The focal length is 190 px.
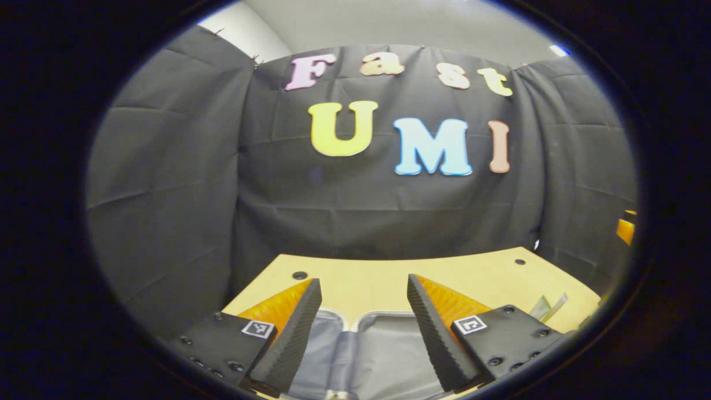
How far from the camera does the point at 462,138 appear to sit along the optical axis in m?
0.840

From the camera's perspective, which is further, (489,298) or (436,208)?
(436,208)

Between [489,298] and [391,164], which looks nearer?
[489,298]

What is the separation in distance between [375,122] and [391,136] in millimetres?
126

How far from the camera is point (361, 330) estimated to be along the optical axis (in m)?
0.305

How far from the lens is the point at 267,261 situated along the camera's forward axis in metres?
1.144

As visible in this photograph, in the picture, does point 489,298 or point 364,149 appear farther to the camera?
point 364,149

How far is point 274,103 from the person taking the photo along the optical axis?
967 mm

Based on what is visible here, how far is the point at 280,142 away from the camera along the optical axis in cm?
100.9

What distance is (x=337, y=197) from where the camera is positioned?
1018 millimetres

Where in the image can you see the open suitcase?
(370,353)

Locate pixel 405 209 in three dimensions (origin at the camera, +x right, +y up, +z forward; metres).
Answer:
(0.273, -0.058, 0.968)

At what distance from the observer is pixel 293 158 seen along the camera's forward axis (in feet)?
3.334

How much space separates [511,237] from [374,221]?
0.929 metres

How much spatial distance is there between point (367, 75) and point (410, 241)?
1155mm

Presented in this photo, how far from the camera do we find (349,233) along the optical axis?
102.7cm

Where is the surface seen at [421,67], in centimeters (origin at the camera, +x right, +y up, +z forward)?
(38.9, 91.6, 77.9)

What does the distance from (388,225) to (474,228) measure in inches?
20.42
